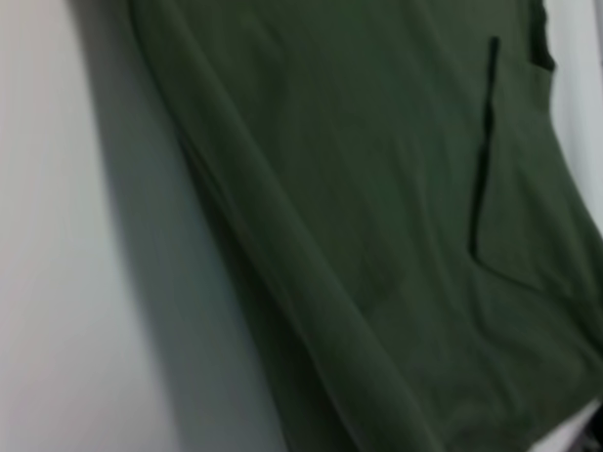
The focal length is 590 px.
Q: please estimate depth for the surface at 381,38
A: 343 millimetres.
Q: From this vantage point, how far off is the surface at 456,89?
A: 415 millimetres.
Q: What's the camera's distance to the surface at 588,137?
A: 739 millimetres.
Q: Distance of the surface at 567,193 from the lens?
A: 564 millimetres.
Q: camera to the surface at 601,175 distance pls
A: 780 millimetres.
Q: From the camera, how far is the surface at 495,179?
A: 462 millimetres.
